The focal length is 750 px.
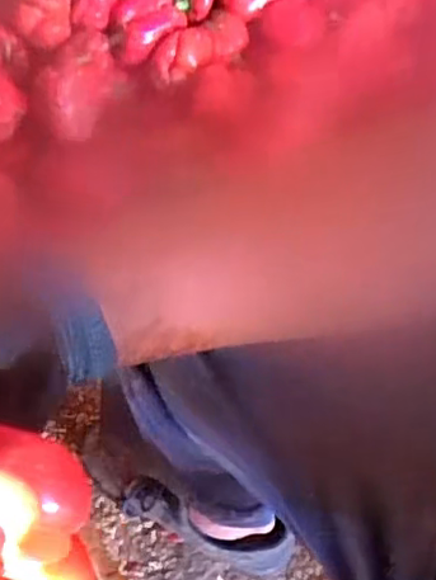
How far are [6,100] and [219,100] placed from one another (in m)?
0.30

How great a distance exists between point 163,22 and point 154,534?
2.291 feet

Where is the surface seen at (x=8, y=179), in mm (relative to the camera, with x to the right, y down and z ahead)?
(-311, -162, 1110)

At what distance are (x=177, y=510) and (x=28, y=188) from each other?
0.59 m

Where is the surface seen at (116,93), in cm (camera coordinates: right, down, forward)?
(-13.9, -26.4, 103.6)

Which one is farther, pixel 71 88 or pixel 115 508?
pixel 71 88

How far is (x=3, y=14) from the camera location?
109.1 cm

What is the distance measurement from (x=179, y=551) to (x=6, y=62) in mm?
721

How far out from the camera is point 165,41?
108.0cm

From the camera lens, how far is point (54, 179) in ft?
3.67

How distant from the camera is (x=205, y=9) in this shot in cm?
114.3

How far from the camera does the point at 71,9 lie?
3.468 feet

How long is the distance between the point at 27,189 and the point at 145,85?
23.6 cm

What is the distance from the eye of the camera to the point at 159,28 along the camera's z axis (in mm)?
1079

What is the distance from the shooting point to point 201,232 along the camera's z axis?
1267 mm

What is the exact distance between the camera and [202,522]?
0.73 meters

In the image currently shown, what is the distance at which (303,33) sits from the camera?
117.7 centimetres

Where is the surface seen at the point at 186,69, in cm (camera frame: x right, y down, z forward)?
(-4.6, -30.7, 108.4)

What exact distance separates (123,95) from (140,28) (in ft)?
0.34
